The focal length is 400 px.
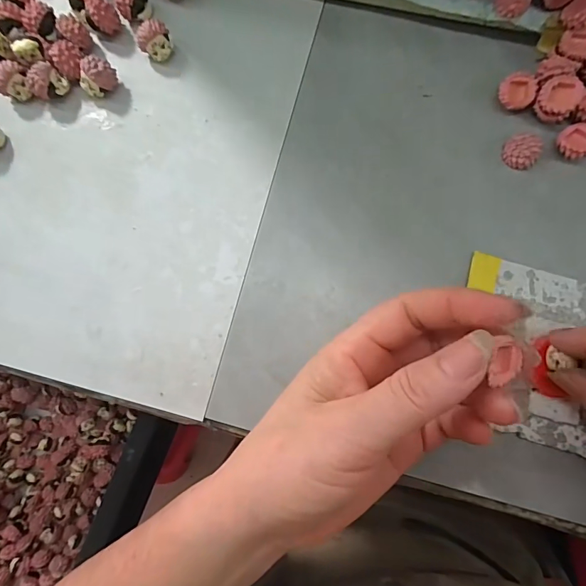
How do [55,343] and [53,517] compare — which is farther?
[53,517]

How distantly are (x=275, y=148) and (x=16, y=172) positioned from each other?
15.9 cm

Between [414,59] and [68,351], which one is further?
[414,59]

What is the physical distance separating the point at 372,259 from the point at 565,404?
4.84 inches

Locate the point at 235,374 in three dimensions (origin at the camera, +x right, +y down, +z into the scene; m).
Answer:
(-0.031, 0.044, 0.216)

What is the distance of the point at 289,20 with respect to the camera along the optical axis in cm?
25.0

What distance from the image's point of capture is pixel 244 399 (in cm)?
21.3

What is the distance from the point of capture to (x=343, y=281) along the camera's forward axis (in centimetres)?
22.3

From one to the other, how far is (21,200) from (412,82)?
0.25 m

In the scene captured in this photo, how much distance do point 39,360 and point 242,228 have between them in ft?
0.45

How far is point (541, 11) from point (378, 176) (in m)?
0.13

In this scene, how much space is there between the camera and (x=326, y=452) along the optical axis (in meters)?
0.15

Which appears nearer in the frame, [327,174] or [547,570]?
[327,174]

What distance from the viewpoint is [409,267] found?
0.22 m

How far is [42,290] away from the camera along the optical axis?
22.9 centimetres

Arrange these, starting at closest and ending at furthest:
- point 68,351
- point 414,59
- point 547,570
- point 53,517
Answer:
1. point 68,351
2. point 414,59
3. point 547,570
4. point 53,517

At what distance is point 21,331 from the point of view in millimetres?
228

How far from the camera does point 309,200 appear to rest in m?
0.23

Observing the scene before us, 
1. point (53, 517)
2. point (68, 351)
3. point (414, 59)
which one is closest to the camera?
point (68, 351)

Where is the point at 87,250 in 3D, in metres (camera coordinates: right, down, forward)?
(-0.121, -0.025, 0.232)

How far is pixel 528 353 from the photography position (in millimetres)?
155

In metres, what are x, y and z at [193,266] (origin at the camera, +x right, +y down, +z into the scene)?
(-0.057, -0.015, 0.228)

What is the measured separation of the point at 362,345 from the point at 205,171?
0.14m
